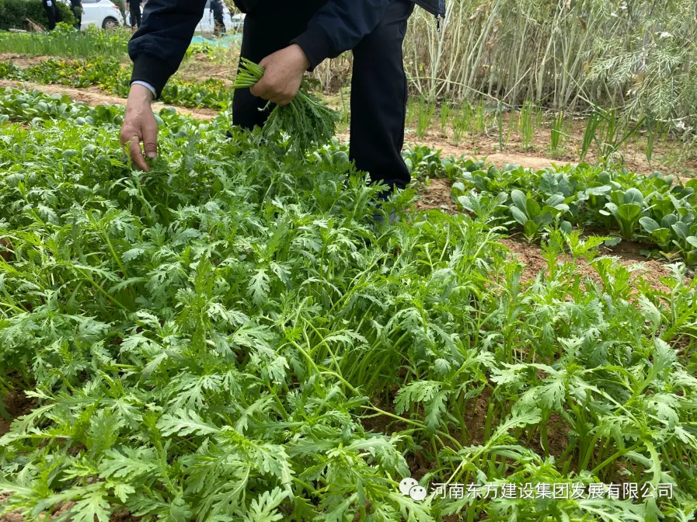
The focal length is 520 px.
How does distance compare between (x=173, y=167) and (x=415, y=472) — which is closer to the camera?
(x=415, y=472)

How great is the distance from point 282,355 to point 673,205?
277 centimetres

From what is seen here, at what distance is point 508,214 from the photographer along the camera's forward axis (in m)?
3.32

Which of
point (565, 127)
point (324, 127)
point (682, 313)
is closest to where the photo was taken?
point (682, 313)

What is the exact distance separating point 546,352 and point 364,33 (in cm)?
166

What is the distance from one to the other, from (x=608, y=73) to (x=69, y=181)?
18.9ft

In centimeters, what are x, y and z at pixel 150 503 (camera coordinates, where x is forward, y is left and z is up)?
(113, 43, -53)

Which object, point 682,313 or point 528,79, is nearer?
point 682,313

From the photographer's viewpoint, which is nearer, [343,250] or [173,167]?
[343,250]

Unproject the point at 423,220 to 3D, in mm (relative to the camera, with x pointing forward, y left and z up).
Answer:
(2615, -378, 208)

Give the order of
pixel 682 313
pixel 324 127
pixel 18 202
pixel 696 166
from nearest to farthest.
pixel 682 313 < pixel 18 202 < pixel 324 127 < pixel 696 166

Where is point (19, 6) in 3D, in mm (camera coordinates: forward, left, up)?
(18453, 11776, 9124)

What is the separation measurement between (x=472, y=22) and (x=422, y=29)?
1322 mm

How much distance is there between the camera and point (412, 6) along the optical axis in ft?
9.94

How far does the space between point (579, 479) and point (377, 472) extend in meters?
0.46

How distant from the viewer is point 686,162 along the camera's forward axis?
506cm

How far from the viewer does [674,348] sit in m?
2.20

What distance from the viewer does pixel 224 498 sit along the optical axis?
1104mm

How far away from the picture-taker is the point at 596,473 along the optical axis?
1521 millimetres

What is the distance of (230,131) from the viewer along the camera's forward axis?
293 cm

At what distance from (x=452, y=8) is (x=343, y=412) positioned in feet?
20.8

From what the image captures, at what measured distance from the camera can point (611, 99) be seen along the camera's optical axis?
6.31 meters

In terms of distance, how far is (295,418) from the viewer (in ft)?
4.29
